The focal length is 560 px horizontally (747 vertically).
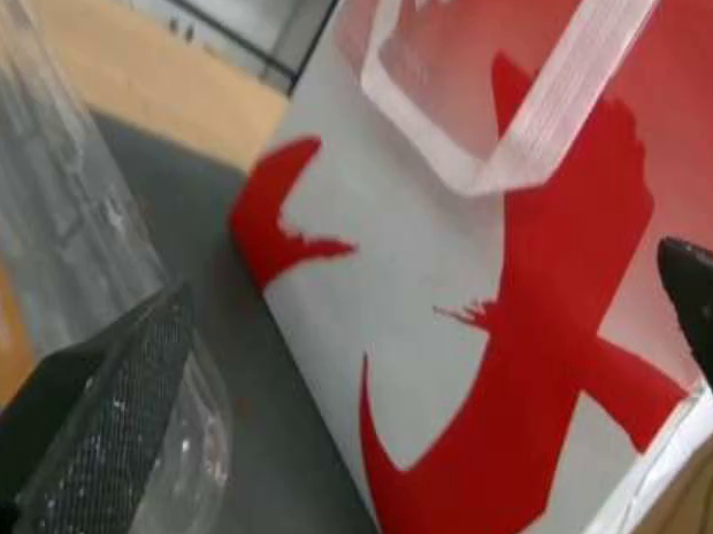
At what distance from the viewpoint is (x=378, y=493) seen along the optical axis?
12.47 inches

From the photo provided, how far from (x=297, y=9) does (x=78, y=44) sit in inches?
127.30

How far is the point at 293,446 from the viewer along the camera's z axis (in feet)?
1.050

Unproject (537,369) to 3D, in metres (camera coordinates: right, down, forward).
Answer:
(0.085, 0.036, 0.261)

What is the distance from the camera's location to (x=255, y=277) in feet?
1.341

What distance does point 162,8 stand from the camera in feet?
9.830

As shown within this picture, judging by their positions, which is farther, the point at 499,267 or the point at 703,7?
the point at 499,267

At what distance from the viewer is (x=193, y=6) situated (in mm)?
3107

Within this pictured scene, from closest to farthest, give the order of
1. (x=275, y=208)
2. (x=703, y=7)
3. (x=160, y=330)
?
(x=160, y=330)
(x=703, y=7)
(x=275, y=208)

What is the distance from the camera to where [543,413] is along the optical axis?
0.850 feet

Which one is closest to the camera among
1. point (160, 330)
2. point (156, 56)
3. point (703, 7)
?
point (160, 330)

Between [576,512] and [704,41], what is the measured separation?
0.160m

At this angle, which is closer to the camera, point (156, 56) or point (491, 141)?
point (491, 141)

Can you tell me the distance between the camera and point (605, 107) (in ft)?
0.801

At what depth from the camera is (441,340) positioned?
0.292m

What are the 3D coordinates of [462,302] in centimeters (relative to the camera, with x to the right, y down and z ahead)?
(5.4, 1.4, 28.4)

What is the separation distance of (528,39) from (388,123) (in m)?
0.091

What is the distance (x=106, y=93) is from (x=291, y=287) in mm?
210

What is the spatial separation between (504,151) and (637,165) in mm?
62

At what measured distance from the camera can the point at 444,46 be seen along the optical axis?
0.298m

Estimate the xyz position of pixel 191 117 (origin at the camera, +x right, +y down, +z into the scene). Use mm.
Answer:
(-156, -106, 531)

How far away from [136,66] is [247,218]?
0.203 m

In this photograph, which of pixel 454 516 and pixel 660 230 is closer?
pixel 660 230
